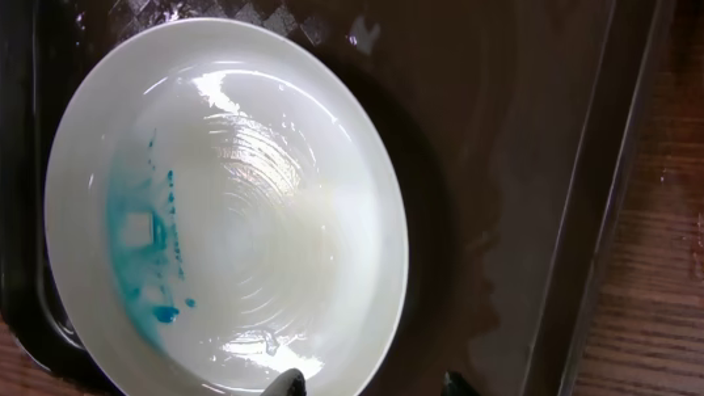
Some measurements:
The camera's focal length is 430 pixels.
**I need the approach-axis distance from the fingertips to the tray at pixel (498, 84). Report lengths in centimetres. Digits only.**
9.7

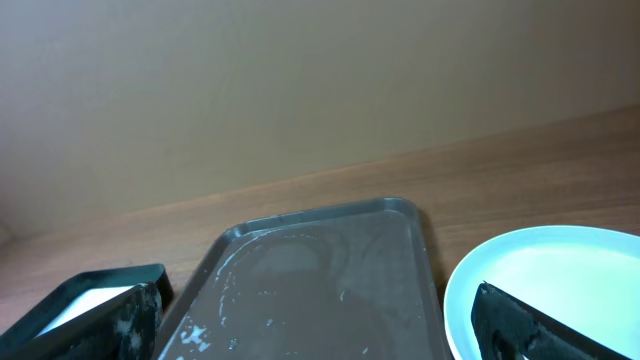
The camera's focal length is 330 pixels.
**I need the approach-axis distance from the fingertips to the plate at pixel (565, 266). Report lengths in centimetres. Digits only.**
15.0

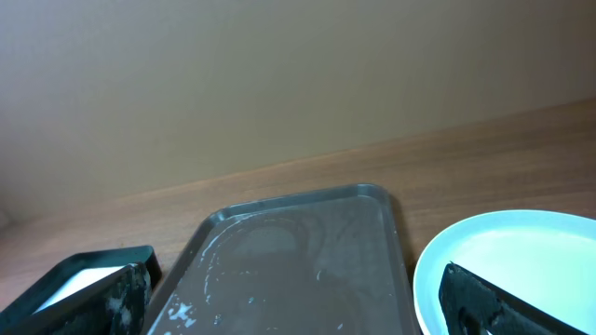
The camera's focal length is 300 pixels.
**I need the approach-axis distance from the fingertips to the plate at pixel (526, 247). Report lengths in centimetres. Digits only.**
15.0

